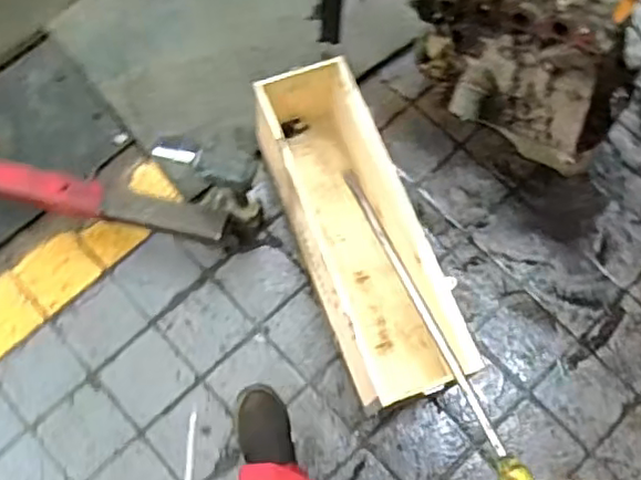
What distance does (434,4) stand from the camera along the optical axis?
1.310 meters

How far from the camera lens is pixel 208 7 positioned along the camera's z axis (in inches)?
66.62

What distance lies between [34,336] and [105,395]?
7.82 inches

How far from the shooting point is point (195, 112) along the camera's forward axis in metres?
1.569

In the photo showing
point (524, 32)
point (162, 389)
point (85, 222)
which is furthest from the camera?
point (85, 222)

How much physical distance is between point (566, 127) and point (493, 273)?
0.336m

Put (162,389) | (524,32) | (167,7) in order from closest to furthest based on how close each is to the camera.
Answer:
1. (524,32)
2. (162,389)
3. (167,7)

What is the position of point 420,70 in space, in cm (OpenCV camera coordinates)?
(22.3, -38.1, 153.5)

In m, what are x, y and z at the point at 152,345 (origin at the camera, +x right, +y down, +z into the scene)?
(-0.346, 0.218, 1.383)

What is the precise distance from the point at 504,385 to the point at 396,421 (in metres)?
0.234

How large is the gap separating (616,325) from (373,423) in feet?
1.775

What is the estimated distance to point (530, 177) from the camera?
155.0 centimetres

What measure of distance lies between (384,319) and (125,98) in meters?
0.781

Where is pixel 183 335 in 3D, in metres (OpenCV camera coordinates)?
(-0.285, 0.199, 1.398)

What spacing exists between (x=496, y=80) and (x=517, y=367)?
0.581 metres

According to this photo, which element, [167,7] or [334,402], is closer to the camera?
[334,402]

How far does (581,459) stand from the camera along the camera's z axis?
1.339m

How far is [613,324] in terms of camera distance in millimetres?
1430

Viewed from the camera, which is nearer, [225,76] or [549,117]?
[549,117]

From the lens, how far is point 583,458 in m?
1.341

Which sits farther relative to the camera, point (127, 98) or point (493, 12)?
point (127, 98)

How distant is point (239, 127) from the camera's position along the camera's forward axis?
1570mm

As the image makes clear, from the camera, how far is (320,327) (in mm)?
1417
